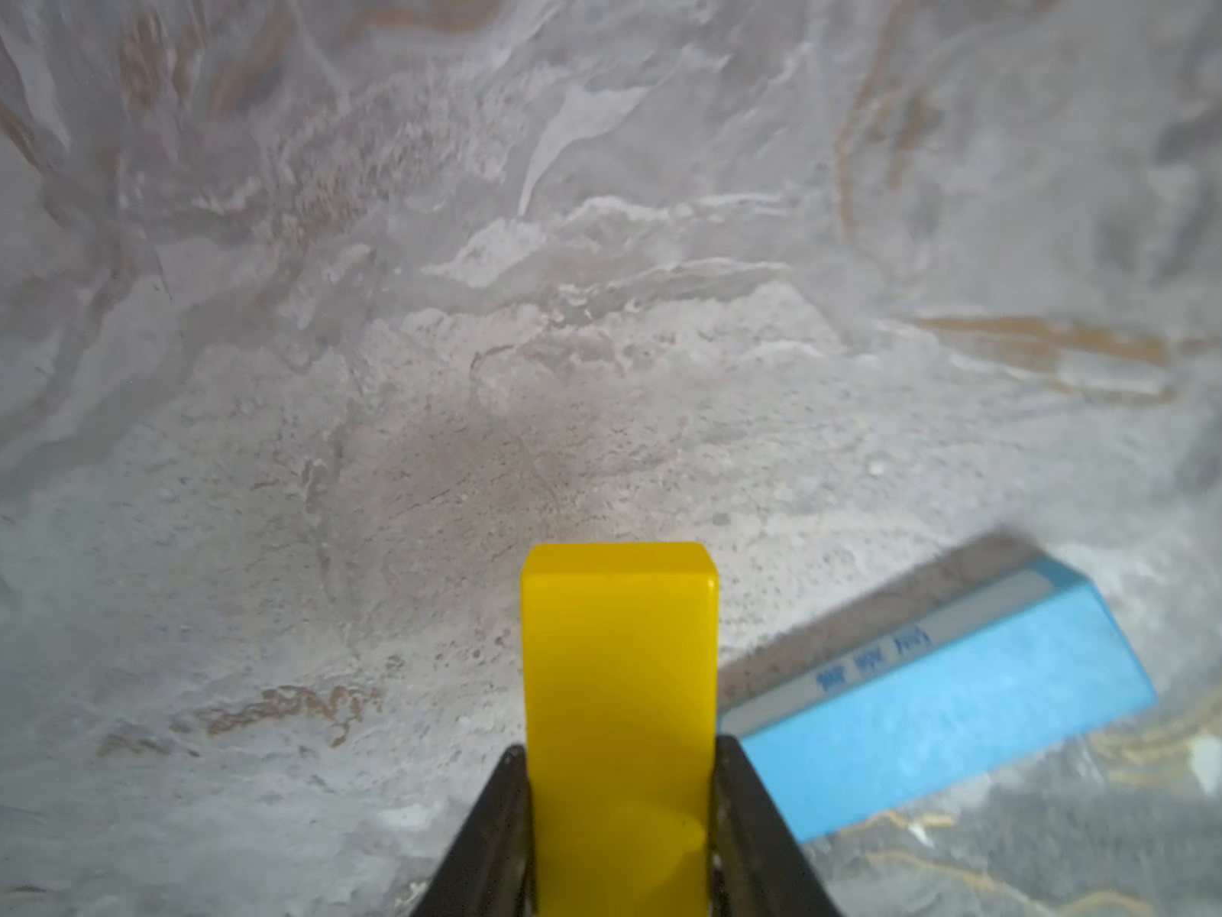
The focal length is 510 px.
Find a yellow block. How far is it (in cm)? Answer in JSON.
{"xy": [620, 606], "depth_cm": 7.3}
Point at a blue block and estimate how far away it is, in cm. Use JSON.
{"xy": [1012, 670], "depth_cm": 10.6}
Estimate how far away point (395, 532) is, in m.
0.144
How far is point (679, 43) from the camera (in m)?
0.112
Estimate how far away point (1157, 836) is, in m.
0.119
